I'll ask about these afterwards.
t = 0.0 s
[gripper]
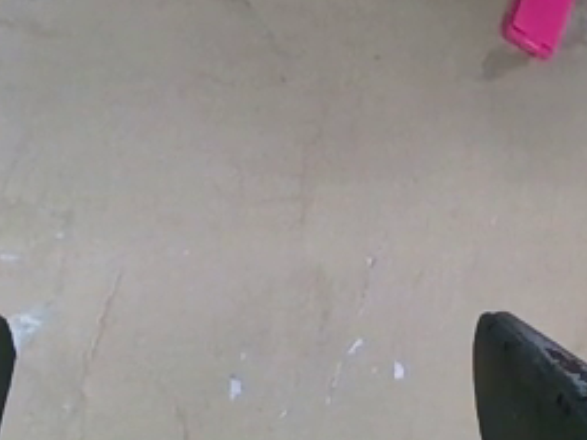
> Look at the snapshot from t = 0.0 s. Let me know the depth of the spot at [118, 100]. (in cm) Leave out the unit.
35.8
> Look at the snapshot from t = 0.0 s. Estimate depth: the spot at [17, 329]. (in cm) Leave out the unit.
33.4
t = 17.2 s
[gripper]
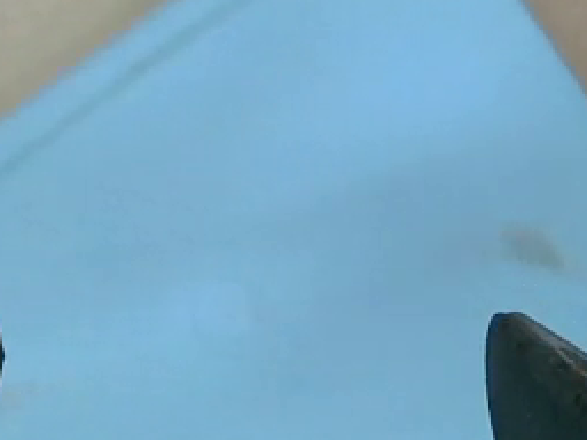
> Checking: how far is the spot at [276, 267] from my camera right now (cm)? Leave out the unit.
28.6
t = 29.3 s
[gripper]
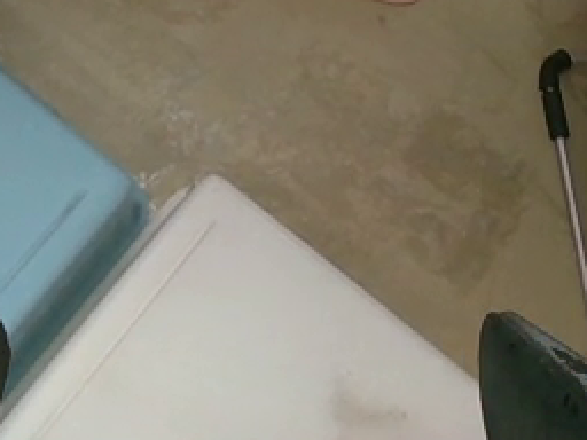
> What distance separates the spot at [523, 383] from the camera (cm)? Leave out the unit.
12.2
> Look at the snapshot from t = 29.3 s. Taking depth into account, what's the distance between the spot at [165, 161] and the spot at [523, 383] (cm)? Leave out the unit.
33.2
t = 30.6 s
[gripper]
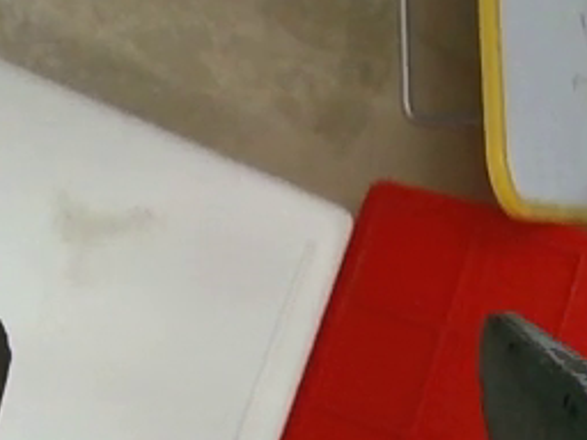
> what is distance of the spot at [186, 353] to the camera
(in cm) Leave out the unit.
30.9
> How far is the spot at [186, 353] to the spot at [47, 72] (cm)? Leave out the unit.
15.0
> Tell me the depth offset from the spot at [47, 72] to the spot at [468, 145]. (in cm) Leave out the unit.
6.2
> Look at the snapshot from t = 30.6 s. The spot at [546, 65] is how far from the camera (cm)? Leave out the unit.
32.1
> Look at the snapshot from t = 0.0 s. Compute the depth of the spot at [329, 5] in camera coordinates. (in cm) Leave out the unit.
39.3
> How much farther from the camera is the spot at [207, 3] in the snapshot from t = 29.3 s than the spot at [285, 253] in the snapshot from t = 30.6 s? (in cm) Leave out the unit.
13.3
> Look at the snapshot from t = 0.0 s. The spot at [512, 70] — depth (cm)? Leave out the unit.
41.9
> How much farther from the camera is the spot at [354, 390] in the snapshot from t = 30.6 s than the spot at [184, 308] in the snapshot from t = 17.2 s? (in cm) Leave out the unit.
4.9
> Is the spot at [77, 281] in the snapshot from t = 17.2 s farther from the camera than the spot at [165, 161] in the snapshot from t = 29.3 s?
no
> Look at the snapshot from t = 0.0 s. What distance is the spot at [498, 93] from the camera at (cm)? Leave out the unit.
41.5
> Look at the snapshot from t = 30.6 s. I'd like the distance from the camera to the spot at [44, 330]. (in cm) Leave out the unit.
29.4
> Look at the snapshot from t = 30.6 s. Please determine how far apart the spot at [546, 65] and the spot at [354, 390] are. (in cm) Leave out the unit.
13.9
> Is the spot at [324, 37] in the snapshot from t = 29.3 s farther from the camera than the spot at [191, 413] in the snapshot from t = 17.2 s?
yes
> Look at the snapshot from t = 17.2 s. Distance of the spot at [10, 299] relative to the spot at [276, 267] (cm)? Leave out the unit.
8.8
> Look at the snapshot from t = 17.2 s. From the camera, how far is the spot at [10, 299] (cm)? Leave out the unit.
29.2
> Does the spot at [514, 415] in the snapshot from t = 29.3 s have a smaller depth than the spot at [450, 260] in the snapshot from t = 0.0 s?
yes
